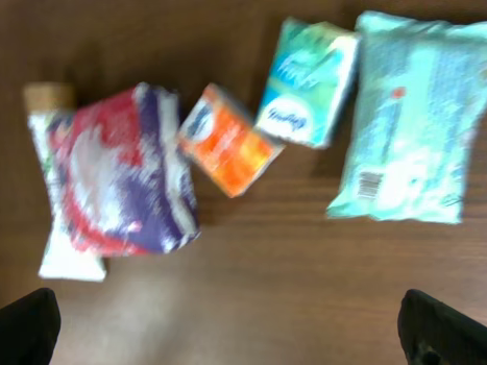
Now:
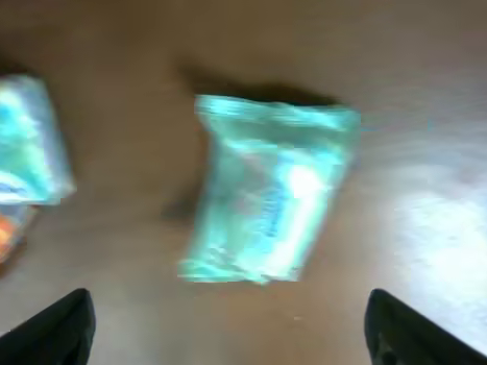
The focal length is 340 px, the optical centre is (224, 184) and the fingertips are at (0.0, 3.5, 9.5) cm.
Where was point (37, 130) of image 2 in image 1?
[347, 77]
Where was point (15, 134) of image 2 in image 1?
[328, 74]
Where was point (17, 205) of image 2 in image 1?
[279, 139]
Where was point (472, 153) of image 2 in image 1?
out of view
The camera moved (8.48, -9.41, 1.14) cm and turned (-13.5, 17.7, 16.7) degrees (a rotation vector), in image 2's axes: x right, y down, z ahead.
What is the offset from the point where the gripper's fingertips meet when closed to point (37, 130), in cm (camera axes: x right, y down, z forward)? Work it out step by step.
Same point in image 1: (347, 77)
Lens distortion: small
With the camera's turn undone = (347, 77) rotated by (13.5, -17.7, -16.7) degrees = (196, -30)
Disparity in y = -30 - 130 = -160 px
Pixels from centre = -30 - 184 = -214 px
Depth = (focal length × move down - pixels from centre × move ahead) / disparity = (340 × (-9.41) - (-214) × 1.14) / (-160) = (-3199.4 - (-243.96)) / (-160) = -2955.44 / (-160) = 18.5 cm
Right of the camera = (x - centre x) × depth / focal length = (37 - 224) × 18.5 / 340 = -10.2 cm
Down from the camera = (y - centre y) × depth / focal length = (130 - 184) × 18.5 / 340 = -2.9 cm
Offset = (right, down, depth) - fingertips = (-10.2, -2.9, 18.5) - (0.0, 3.5, 9.5) = (-10.2, -6.4, 9.0) cm
Between the fingers? no
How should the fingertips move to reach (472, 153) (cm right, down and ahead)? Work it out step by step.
Same point in image 1: out of view, so can't triangulate
Estimated depth ≈ 19.8 cm
Right of the camera ≈ 14.7 cm
Down from the camera ≈ -1.8 cm
Offset = (right, down, depth) - fingertips = (14.7, -1.8, 19.8) - (0.0, 3.5, 9.5) = (14.7, -5.3, 10.3) cm
Between the fingers? no
